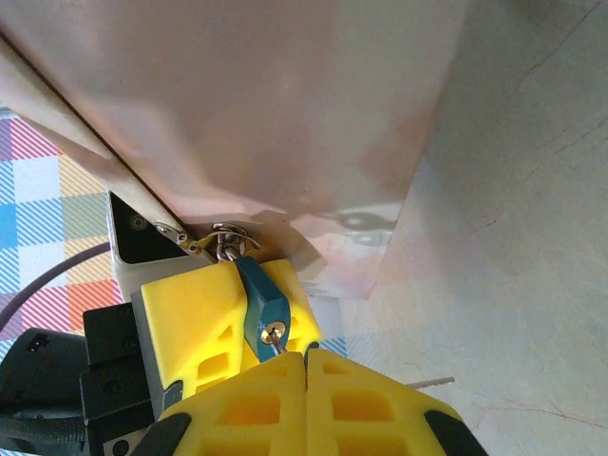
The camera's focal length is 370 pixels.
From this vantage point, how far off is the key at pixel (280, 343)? Roughly 0.109 m
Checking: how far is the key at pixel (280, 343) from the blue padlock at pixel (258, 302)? Roughly 0.016 m
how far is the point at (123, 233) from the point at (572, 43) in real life Roughly 0.190 m
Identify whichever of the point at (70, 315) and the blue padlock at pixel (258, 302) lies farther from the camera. The point at (70, 315)
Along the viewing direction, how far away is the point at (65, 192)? Roughly 0.741 m
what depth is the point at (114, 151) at Roughly 0.081 m
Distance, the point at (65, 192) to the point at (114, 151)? Roughly 0.789 m
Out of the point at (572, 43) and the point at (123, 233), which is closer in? The point at (572, 43)
